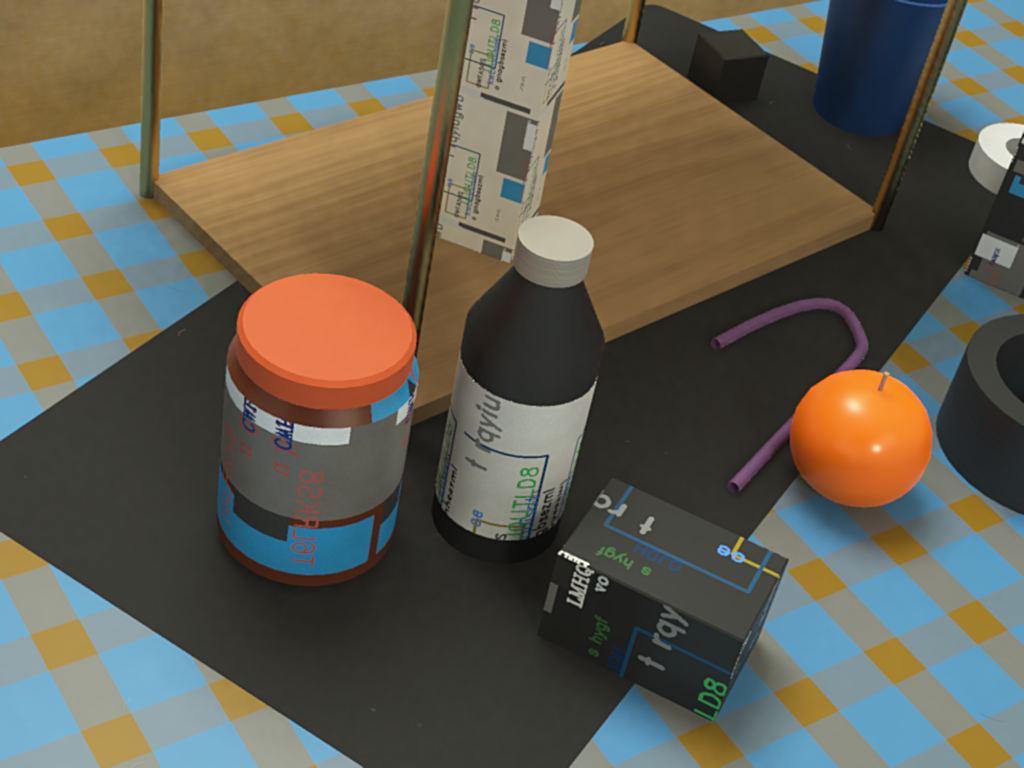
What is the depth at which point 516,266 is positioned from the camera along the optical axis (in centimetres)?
64.7

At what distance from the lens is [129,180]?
89.6 cm

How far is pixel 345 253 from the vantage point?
85.8cm

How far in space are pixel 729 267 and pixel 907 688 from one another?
0.283 m

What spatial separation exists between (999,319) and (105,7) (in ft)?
2.279

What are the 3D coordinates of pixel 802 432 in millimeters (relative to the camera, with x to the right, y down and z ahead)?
(135, 23, 766)

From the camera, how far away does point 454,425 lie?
0.693 metres

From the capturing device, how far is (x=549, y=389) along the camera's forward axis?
2.160 ft

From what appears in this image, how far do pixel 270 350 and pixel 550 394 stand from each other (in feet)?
0.371

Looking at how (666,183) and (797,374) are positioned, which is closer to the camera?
(797,374)

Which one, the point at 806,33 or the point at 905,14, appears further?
the point at 806,33

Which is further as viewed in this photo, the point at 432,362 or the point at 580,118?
the point at 580,118

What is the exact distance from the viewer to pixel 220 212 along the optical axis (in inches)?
34.17

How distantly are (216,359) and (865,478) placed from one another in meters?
0.311

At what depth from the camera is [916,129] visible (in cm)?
93.2

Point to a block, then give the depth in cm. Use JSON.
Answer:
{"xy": [728, 65], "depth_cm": 104.4}

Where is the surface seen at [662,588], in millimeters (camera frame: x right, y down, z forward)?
(60, 81, 655)

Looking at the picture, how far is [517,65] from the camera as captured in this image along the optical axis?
80.4 centimetres
